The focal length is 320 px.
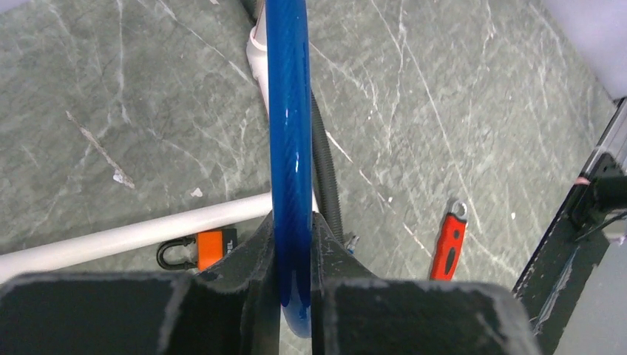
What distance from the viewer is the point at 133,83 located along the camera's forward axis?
362 millimetres

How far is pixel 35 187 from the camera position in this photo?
0.315 meters

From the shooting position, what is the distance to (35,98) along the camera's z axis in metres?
0.327

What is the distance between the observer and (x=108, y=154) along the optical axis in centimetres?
34.2

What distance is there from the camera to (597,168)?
0.626m

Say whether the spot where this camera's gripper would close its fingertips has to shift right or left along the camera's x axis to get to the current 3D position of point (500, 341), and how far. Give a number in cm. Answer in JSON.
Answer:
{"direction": "right", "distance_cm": 2.4}

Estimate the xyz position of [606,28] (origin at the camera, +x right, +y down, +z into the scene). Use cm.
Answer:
(62.3, -32.0, 67.1)

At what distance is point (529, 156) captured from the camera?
575 mm

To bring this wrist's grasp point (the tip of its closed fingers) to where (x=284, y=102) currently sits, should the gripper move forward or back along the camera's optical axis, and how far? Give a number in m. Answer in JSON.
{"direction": "back", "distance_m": 0.050}

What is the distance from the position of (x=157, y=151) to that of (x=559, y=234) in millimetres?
667

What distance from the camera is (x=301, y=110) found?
101 millimetres

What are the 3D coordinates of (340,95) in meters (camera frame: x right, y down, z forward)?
(0.040, -0.119, 0.456)

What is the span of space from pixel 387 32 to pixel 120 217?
0.455m

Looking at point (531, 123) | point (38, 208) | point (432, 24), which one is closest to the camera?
point (38, 208)

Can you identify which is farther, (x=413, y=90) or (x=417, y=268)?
(x=413, y=90)

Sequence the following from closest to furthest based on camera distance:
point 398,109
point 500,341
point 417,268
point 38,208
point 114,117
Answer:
point 500,341, point 38,208, point 114,117, point 417,268, point 398,109

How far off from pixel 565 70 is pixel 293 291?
81.0 cm

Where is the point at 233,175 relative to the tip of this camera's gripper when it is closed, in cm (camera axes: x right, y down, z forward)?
(-9.0, -2.2, 23.6)

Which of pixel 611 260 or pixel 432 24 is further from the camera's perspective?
pixel 611 260

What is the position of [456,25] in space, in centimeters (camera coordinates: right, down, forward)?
(25.6, -27.4, 56.3)

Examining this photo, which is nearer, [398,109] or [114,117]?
[114,117]

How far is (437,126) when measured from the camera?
50.9cm

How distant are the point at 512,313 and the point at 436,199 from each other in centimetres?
48.4

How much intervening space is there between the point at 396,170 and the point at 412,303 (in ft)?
1.478

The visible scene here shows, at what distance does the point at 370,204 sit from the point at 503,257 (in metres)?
0.259

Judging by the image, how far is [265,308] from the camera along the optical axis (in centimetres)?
7.8

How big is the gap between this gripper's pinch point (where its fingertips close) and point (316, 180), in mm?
259
